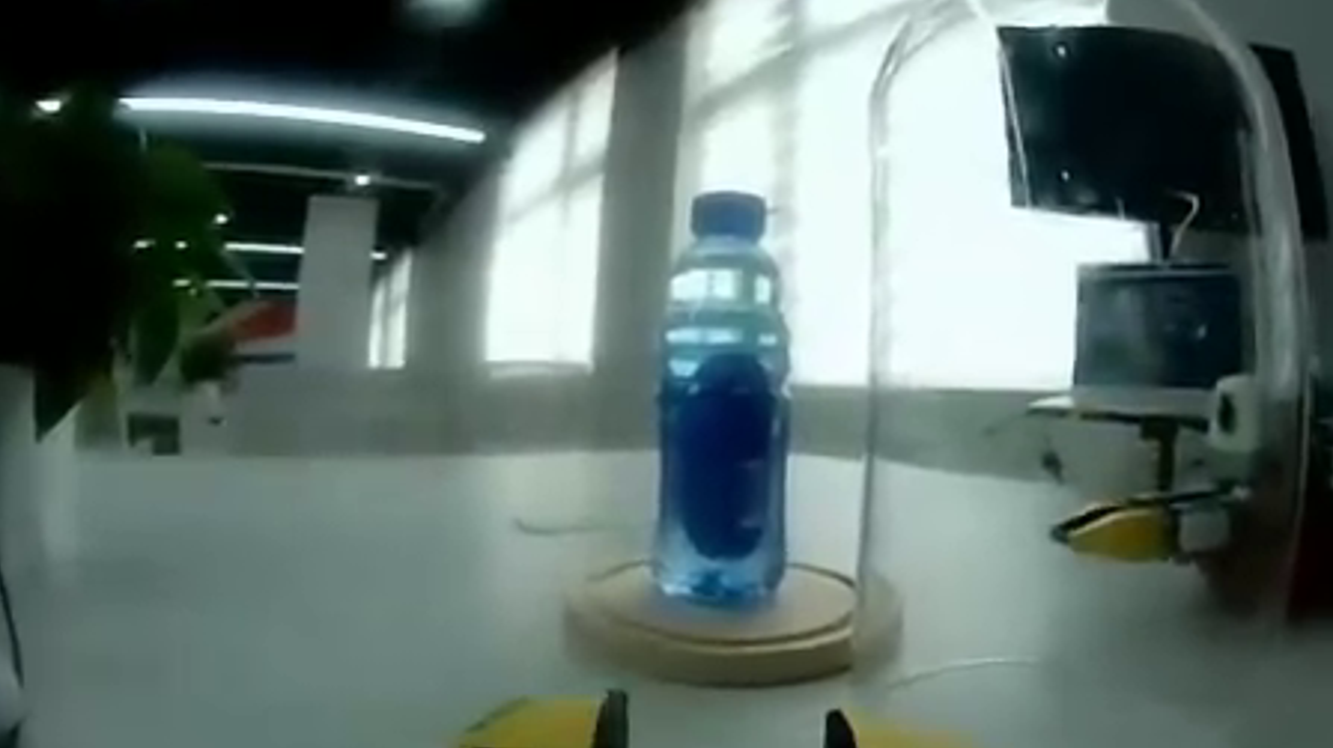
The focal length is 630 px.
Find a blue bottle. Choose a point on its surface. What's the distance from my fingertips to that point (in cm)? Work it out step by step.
Where the fingertips would meet: pixel (744, 680), depth: about 12.4 cm
Blue bottle: pixel (723, 344), depth: about 30.1 cm
Forward = object depth - fingertip depth = 30.1 - 12.4 = 17.7 cm
Right of the fingertips: about -1.4 cm
Down from the fingertips: about -9.5 cm
Total distance = sqrt(forward^2 + right^2 + down^2) = sqrt(17.7^2 + (-1.4)^2 + (-9.5)^2) = 20.1 cm
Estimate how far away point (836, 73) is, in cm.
175.2
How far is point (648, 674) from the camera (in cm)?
27.5
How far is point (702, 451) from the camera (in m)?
0.31
